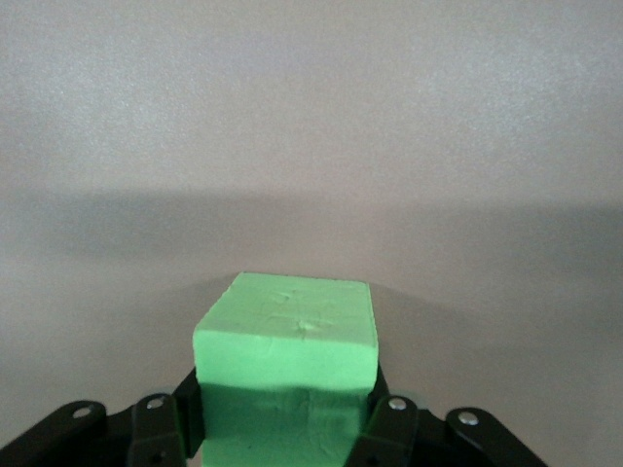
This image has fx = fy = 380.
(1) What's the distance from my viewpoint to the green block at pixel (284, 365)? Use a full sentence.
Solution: Seen from the camera, the green block at pixel (284, 365) lies at a depth of 11.8 cm.
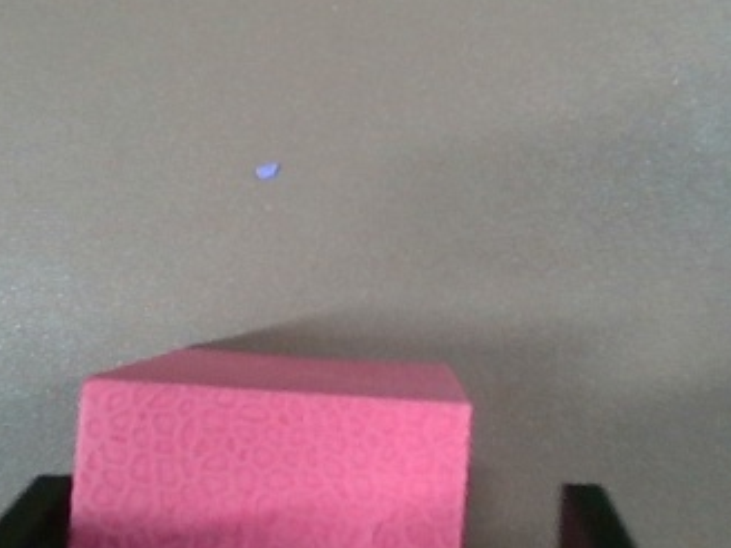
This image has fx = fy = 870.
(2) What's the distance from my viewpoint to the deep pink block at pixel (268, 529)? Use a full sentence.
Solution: Seen from the camera, the deep pink block at pixel (268, 529) lies at a depth of 13.2 cm.
